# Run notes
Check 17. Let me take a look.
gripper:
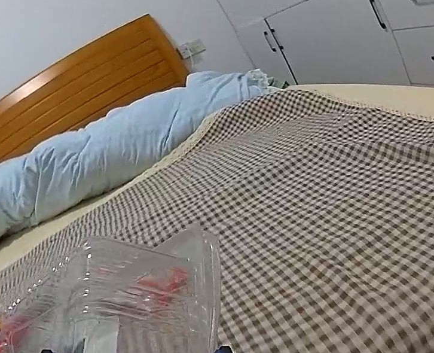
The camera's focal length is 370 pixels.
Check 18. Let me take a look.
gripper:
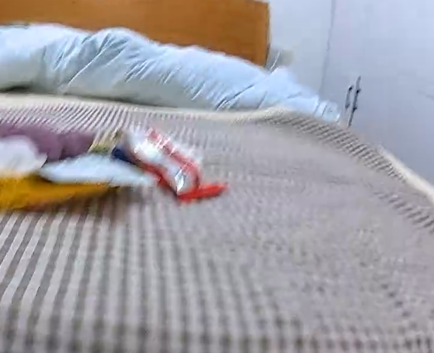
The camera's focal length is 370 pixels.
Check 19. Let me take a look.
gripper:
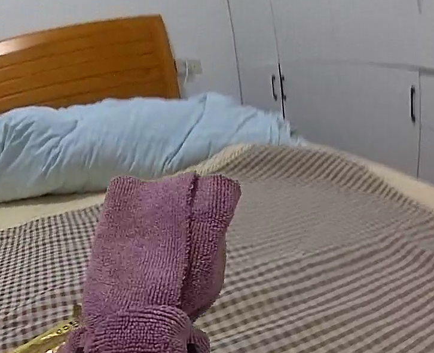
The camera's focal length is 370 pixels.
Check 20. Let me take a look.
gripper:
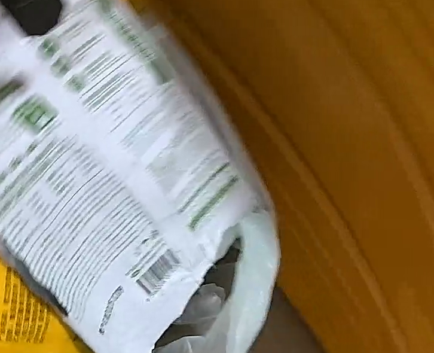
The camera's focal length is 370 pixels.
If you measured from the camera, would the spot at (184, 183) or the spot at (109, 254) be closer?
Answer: spot at (109, 254)
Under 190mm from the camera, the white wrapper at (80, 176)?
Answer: yes
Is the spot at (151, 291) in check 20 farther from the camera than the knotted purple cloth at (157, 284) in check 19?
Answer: yes
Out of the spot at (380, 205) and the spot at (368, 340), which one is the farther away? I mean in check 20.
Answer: spot at (368, 340)
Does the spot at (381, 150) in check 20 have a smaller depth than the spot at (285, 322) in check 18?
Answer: yes
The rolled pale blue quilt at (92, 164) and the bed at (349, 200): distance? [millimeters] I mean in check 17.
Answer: 769
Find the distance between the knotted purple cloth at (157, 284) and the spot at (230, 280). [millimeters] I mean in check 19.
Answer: 332
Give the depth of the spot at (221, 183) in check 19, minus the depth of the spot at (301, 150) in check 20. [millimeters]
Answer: -81
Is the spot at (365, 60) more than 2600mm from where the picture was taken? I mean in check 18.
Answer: no
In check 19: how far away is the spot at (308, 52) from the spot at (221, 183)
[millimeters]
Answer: 1655
